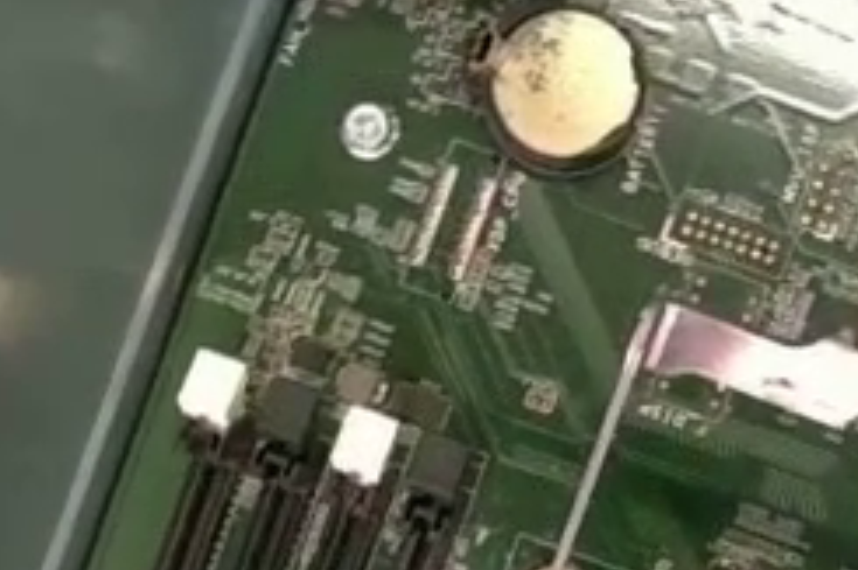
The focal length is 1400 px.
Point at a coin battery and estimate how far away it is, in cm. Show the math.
Pixel: (558, 92)
Opposite edges: (551, 10), (576, 158)
Span in pixels = sqrt((576 - 551)**2 + (158 - 10)**2) = 150 px
Real span ~ 2.1 cm
Depth = focal length * real span / span in pixels = 1400 * 2.1 / 150 = 19.6 cm
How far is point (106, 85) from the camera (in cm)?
15.4
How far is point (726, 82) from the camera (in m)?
0.19
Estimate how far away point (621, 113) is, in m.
0.19
